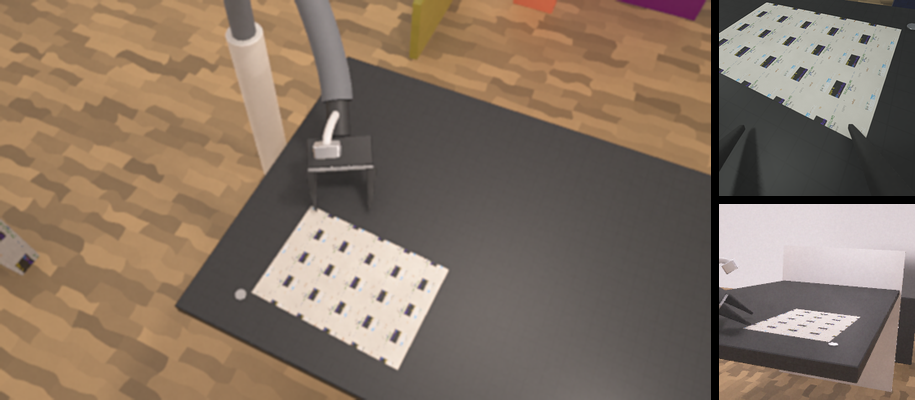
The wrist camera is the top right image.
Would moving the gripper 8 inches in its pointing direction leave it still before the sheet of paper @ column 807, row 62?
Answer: No.
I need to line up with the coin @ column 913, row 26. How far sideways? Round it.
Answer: Best guess: 18 centimeters to the right.
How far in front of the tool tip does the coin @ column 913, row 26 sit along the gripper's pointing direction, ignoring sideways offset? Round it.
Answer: The coin @ column 913, row 26 is 14 centimeters ahead.
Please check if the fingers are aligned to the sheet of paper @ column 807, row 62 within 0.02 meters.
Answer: No.
